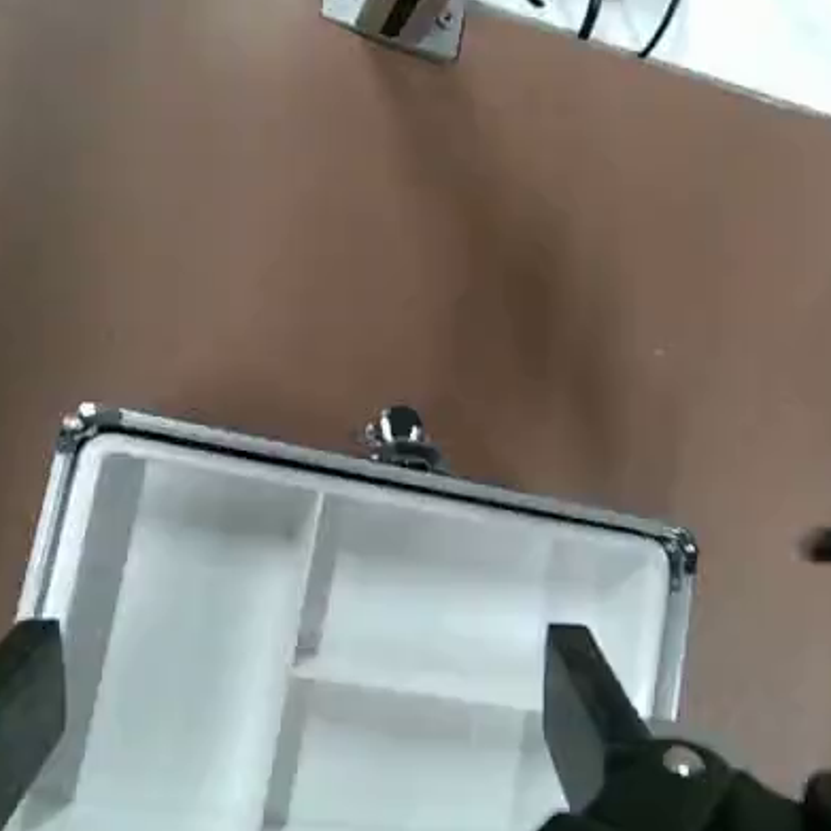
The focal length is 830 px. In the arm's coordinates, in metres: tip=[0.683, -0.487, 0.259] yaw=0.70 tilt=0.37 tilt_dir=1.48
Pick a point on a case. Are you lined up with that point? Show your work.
Case: at (302, 632)
Spot straight below the gripper: (220, 553)
Error right in the picture: about 0.032 m
Error up in the picture: about -0.031 m
Picture right, in the arm's axes = (cos(yaw), sin(yaw)) = (cos(0.70), sin(0.70)) = (0.765, 0.644)
Picture up, in the arm's axes = (-sin(yaw), cos(yaw)) = (-0.644, 0.765)
Move = error right * picture right + error up * picture up = 0.032 * (0.765, 0.644) + (-0.031) * (-0.644, 0.765) = (0.044, -0.003) m
Goal = tip + move = (0.683, -0.487) + (0.044, -0.003) = (0.727, -0.490) m
Distance to move = sqrt(0.044^2 + (-0.003)^2) = 0.044 m
Lined up (within 0.02 m)? 0.044 >= 0.02, so no
